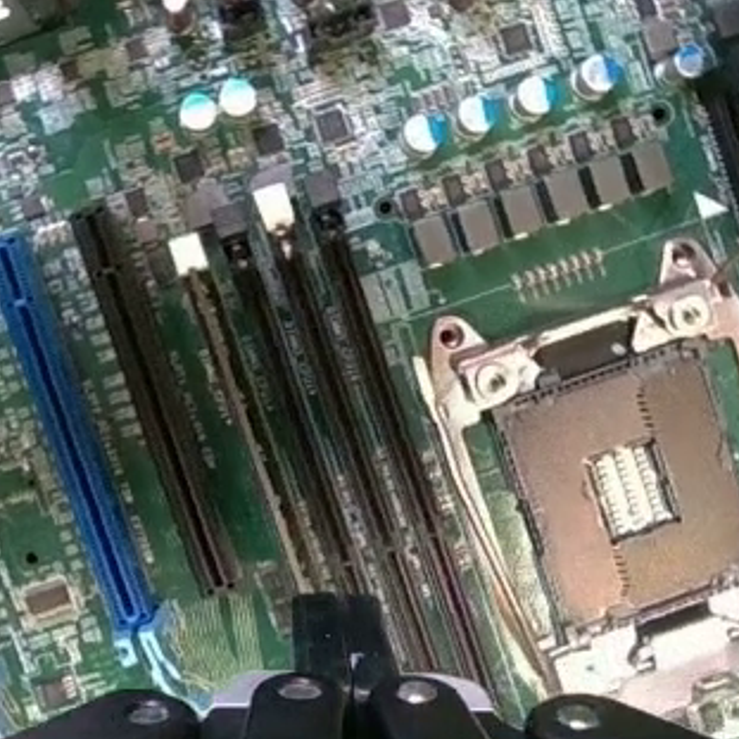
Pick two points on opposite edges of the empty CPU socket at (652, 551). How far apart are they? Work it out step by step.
Real span ≈ 8.7 cm
Endpoints: (578, 319), (695, 686)
Apparent span = √((695 − 578)² + (686 − 319)²) = 385 px
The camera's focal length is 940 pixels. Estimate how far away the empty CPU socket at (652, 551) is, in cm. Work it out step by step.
Depth = focal length × real span ÷ apparent span = 940 × 8.7 ÷ 385 = 21.2 cm
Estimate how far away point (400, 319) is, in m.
0.213
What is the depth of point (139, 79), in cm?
21.1
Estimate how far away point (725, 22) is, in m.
0.206
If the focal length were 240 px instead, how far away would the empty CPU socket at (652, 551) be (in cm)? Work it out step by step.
Depth = focal length × real span ÷ apparent span = 240 × 8.7 ÷ 385 = 5.4 cm
